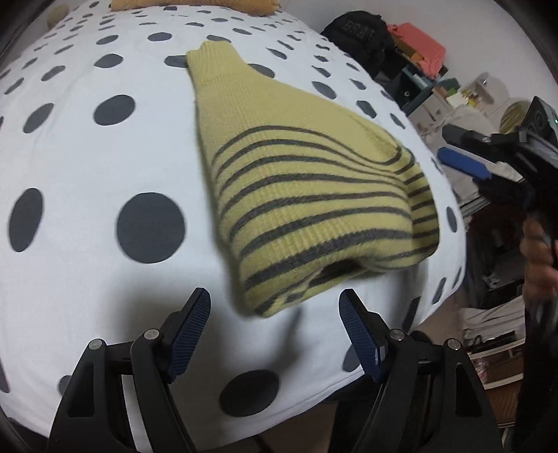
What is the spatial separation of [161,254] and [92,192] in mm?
87

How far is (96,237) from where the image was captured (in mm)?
122

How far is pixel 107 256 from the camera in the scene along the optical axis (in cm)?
12.2

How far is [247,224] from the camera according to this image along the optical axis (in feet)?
0.444

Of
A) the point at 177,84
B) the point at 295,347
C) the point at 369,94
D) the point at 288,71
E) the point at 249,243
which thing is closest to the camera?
the point at 249,243

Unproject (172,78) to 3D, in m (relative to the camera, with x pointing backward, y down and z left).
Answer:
(-0.213, -0.214, 0.139)

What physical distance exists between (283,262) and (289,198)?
0.133 feet

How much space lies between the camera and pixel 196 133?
0.627 feet

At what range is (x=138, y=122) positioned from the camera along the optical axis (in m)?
0.170

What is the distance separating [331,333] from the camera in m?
0.182

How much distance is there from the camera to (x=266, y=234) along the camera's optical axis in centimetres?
12.9

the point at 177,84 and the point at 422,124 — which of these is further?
the point at 422,124

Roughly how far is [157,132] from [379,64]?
1.605 m

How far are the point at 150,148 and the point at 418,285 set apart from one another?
388 millimetres

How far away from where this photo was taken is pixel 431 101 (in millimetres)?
941

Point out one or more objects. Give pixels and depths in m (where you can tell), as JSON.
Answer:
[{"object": "coral-coloured cloth", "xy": [421, 45]}, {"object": "dark bag", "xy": [359, 35]}, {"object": "white bedspread", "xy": [104, 167], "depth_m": 0.141}]

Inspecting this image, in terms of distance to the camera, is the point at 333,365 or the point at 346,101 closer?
the point at 333,365

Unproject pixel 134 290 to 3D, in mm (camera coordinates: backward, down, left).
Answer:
(-123, 40, 98)
